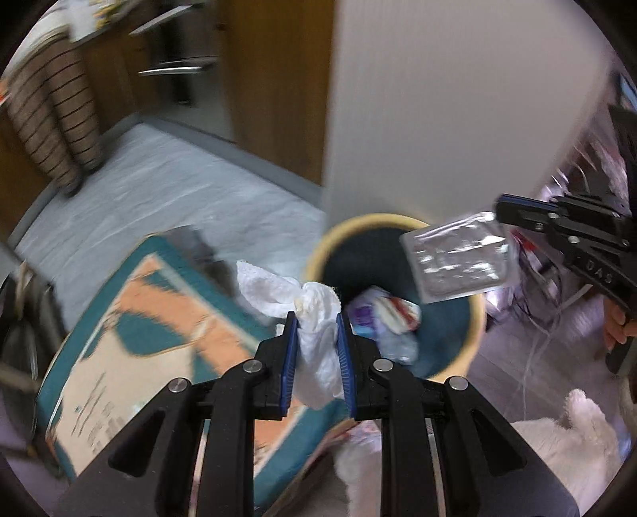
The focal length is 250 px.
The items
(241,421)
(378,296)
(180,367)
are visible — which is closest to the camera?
(241,421)

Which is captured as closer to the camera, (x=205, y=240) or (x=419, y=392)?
(x=419, y=392)

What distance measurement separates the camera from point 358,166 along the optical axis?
14.25 inches

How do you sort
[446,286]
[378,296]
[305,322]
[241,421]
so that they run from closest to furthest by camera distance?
1. [241,421]
2. [305,322]
3. [446,286]
4. [378,296]

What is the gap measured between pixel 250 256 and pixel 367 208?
0.338 meters

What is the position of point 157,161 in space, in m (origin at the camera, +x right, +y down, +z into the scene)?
(-0.692, -0.435, 0.845)

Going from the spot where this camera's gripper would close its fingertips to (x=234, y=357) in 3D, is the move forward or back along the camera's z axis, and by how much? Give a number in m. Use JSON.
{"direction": "forward", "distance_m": 0.142}

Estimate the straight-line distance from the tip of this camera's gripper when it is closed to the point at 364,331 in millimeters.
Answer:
338

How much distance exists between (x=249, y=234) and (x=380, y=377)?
62.6cm

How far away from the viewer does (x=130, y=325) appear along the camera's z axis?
0.282 m

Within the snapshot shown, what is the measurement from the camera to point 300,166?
60.4 centimetres

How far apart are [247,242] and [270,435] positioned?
50.0cm

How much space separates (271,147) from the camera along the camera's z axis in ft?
2.017

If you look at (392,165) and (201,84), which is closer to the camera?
(392,165)

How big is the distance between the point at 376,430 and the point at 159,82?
1355 millimetres

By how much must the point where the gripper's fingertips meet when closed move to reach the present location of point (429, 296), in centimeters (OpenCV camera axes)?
(10.4, -0.2, 7.6)

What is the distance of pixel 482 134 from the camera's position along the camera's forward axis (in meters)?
0.204

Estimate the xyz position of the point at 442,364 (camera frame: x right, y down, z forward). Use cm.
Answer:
(18.3, 15.0, 30.0)

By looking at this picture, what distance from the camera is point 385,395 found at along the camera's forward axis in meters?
0.066

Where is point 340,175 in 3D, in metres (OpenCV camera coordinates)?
(0.042, -0.146, 0.399)

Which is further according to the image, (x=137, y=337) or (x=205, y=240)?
(x=205, y=240)

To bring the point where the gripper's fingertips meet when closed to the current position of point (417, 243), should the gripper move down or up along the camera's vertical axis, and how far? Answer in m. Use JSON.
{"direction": "up", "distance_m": 0.050}

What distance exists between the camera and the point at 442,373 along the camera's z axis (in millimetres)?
245

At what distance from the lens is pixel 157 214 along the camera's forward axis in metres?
0.687

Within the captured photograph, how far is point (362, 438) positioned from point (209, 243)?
0.591 m

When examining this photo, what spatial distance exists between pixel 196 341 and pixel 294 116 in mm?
488

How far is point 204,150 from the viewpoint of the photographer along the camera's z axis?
86.3 centimetres
